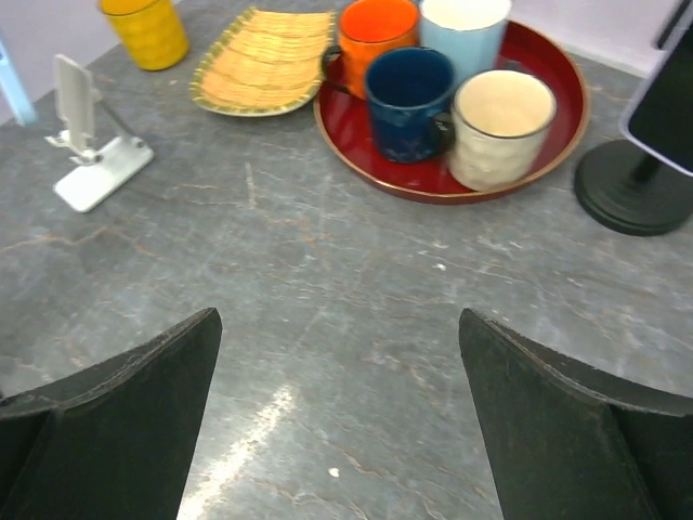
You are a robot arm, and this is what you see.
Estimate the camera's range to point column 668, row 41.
28.4 centimetres

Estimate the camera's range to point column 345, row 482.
32.6 centimetres

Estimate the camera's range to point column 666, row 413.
5.8 centimetres

